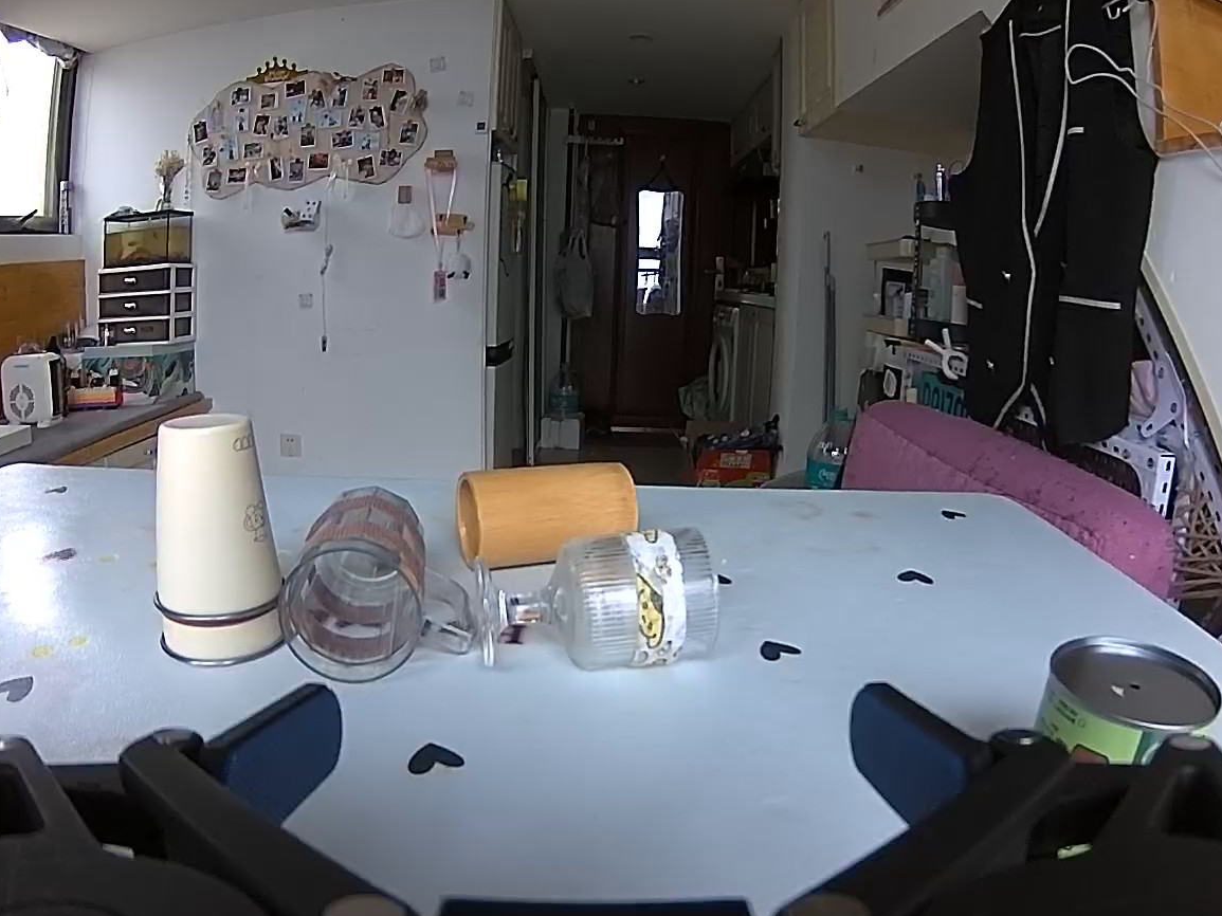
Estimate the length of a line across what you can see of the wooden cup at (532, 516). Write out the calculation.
True size ≈ 13.2 cm
Opposite edges: (455, 522), (637, 510)
Size in the image = √((637 − 455)² + (522 − 510)²) = 182 px
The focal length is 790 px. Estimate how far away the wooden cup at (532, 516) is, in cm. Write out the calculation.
Distance = focal length × true size ÷ size in the image = 790 × 13.2 ÷ 182 = 57.3 cm
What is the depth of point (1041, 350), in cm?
90.3
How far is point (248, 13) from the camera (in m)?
2.197
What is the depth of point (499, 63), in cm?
240.7
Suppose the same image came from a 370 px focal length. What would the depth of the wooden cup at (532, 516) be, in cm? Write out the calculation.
Distance = focal length × true size ÷ size in the image = 370 × 13.2 ÷ 182 = 26.8 cm
